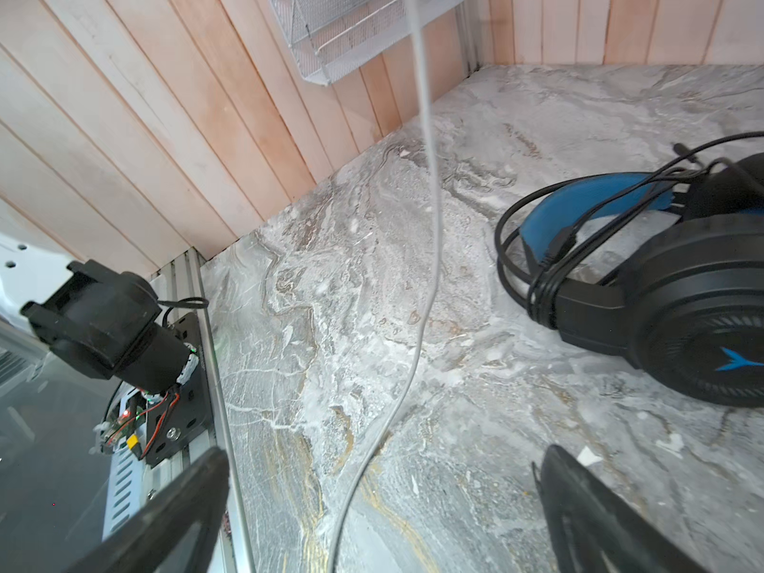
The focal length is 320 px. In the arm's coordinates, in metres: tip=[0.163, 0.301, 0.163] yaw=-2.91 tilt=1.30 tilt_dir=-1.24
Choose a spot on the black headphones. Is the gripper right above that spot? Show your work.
Black headphones: at (730, 307)
Where the gripper would land: (470, 553)
Gap right in the picture: about 0.151 m
Gap up in the picture: about 0.064 m
Picture right, in the arm's axes = (cos(yaw), sin(yaw)) = (cos(-2.91), sin(-2.91)) = (-0.973, -0.230)
Picture up, in the arm's axes = (-sin(yaw), cos(yaw)) = (0.230, -0.973)
Move = gap right * picture right + gap up * picture up = 0.151 * (-0.973, -0.230) + 0.064 * (0.230, -0.973) = (-0.132, -0.097) m
Goal = tip + move = (0.163, 0.301) + (-0.132, -0.097) = (0.031, 0.204) m
Length of the move = sqrt((-0.132)^2 + (-0.097)^2) = 0.164 m
Lined up (within 0.02 m)? 0.164 >= 0.02, so no
